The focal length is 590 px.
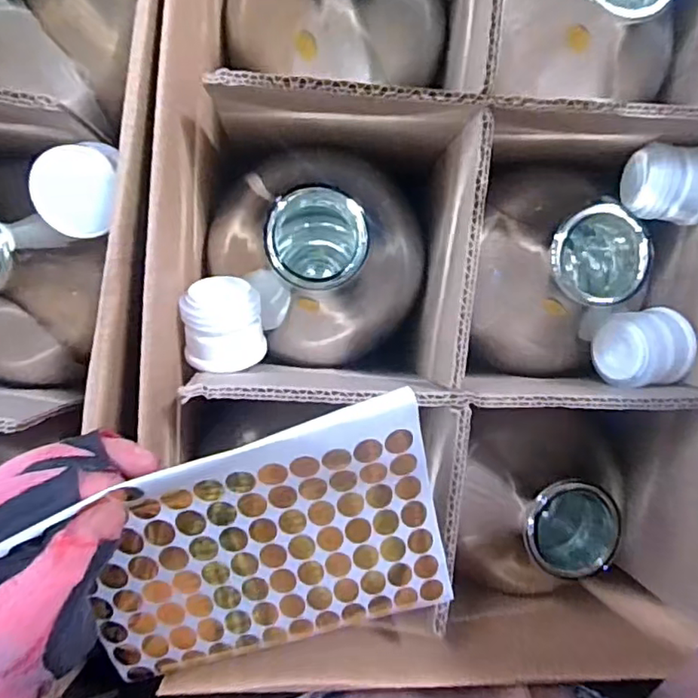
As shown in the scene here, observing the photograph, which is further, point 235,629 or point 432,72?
point 432,72

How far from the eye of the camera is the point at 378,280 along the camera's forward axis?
342 millimetres

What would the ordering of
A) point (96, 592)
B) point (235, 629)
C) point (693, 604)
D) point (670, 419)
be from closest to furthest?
1. point (96, 592)
2. point (235, 629)
3. point (693, 604)
4. point (670, 419)

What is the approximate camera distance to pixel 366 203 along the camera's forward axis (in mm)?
326

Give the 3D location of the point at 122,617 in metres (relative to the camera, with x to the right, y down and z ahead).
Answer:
(-0.100, 0.119, 0.265)

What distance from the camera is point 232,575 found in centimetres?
26.6

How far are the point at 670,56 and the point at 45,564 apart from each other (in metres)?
0.433

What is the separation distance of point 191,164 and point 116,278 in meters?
0.081

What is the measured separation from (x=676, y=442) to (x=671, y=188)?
0.144 m

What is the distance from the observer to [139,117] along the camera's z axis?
0.929 feet

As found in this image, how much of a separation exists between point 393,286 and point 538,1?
0.609ft

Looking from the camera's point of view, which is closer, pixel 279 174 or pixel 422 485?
pixel 422 485

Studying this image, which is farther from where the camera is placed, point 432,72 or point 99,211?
point 432,72

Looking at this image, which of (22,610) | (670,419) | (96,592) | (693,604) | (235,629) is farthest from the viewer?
(670,419)

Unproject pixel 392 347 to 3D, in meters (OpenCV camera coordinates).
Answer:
(0.029, -0.001, 0.396)

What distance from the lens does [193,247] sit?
0.343 meters

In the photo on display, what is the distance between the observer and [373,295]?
0.350 metres

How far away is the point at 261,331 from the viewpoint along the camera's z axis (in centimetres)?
33.1

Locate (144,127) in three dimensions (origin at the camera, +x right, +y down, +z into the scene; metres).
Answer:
(-0.098, -0.106, 0.287)

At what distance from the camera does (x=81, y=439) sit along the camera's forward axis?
0.833ft

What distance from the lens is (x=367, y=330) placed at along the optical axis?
1.201ft

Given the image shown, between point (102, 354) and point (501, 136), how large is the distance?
234mm

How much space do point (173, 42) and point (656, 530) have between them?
1.233 feet
